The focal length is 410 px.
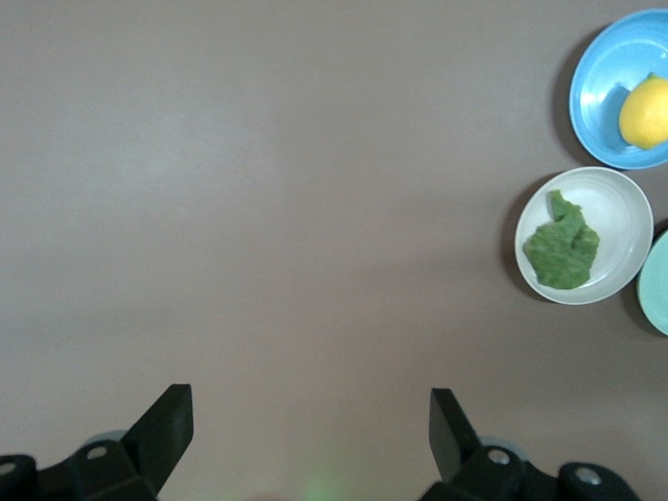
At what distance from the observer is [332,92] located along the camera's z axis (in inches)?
21.50

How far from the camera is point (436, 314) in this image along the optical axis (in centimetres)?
61.6

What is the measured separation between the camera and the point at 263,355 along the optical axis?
0.625 m

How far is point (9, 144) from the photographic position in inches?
21.78

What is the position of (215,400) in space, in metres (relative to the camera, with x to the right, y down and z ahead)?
(-0.193, 0.231, 0.640)

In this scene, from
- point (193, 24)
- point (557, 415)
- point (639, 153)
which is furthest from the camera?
point (557, 415)

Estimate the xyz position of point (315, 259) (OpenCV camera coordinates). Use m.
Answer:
(-0.032, 0.006, 0.594)

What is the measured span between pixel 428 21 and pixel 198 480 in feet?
2.570

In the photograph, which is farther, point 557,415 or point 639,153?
point 557,415

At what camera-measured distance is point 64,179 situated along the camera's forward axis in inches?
22.20

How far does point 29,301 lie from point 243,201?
1.179 ft

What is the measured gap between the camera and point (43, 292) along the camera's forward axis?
59.8cm

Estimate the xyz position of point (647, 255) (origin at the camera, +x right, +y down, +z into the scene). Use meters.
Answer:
(0.449, 0.000, 0.580)

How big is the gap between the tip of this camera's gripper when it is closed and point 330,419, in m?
0.526

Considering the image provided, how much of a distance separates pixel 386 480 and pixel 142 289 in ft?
1.648

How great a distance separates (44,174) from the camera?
56.2cm

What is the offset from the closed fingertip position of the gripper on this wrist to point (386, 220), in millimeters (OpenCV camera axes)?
(82, -112, 420)

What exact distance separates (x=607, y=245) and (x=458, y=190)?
239 mm

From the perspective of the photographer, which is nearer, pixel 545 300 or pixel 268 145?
pixel 268 145

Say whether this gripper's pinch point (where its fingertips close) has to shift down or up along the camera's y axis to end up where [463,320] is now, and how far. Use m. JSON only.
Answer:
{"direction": "down", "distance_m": 0.039}

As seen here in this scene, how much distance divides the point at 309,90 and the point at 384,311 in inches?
13.15

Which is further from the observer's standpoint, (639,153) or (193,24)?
(639,153)

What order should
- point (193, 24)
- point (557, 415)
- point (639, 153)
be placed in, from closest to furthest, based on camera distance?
point (193, 24) < point (639, 153) < point (557, 415)

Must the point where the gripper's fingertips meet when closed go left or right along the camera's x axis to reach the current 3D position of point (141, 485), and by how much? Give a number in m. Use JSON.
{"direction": "left", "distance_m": 0.031}

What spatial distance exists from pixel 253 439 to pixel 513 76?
67.0 cm

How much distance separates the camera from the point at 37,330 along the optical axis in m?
0.610

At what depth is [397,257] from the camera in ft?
1.954
